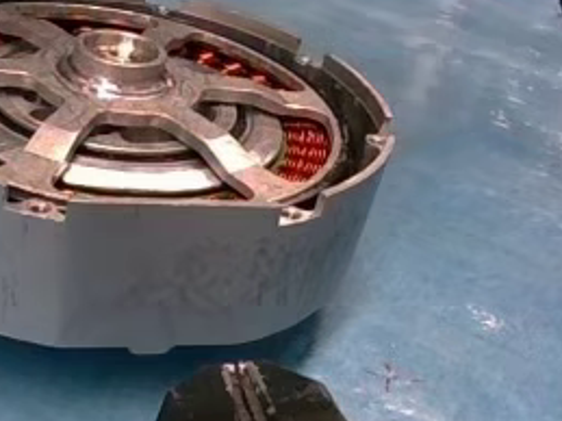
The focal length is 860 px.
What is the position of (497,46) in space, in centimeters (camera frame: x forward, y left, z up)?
(33.4, -7.8, 5.9)

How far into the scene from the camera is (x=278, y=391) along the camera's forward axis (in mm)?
88

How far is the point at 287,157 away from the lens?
0.147 meters

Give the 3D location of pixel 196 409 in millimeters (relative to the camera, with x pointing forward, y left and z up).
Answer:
(83, 8, -20)

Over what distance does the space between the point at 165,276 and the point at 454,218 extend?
0.106m

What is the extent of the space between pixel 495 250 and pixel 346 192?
82mm

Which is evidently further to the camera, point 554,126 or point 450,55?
point 450,55

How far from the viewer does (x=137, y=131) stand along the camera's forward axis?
0.137 m

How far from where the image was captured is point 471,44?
1.073 feet

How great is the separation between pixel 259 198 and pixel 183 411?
49mm

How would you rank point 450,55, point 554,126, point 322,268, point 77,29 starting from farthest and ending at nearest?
point 450,55 → point 554,126 → point 77,29 → point 322,268

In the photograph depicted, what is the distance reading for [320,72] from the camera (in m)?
0.172

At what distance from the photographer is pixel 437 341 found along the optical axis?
162mm

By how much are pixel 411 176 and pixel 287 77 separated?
0.062 metres

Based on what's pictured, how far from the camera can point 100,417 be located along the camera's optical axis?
4.84 inches

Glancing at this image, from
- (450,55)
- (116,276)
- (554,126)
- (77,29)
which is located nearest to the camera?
(116,276)

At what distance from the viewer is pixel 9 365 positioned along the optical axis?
0.417ft

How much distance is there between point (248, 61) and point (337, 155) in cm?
3.7

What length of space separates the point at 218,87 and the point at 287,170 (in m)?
0.022

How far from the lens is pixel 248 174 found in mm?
131

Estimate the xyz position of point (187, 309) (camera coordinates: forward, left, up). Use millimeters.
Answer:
(120, 13, -14)

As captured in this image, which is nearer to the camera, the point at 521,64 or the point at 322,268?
the point at 322,268

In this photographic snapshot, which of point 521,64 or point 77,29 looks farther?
point 521,64
